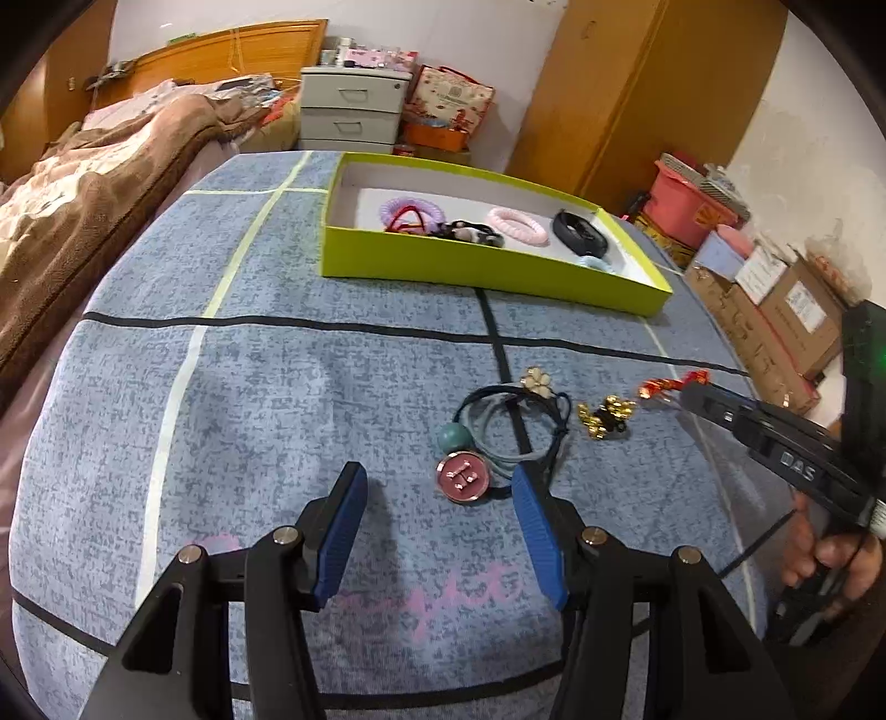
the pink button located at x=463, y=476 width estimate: 20 millimeters
